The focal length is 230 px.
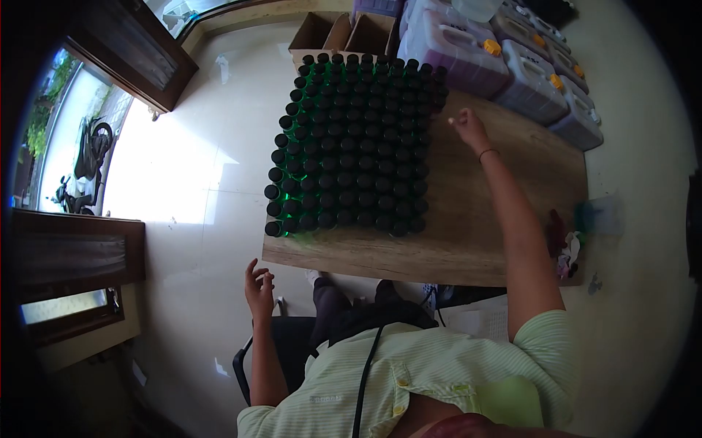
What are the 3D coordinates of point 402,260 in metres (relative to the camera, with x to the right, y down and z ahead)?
(0.107, 0.089, 0.553)

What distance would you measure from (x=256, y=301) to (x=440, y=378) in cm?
38.3

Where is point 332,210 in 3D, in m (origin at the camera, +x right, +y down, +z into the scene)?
(-0.055, -0.030, 0.470)

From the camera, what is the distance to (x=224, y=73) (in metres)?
1.866

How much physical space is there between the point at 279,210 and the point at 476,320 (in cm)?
98.1

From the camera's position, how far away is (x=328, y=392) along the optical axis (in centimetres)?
19.1

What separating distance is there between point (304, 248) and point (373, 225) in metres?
0.193

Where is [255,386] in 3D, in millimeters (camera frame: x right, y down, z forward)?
(-194, 304, 311)

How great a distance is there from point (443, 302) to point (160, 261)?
2096 mm

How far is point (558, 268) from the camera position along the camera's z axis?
568 mm

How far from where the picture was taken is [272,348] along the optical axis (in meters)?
0.387

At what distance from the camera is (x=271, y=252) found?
0.547 metres

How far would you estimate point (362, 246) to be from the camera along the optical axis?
0.559 m

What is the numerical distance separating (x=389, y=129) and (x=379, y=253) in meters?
0.298

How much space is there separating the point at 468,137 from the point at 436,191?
0.181 metres

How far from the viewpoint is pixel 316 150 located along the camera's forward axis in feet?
1.558

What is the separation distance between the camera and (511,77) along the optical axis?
0.463 metres

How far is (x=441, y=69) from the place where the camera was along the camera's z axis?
0.485 m
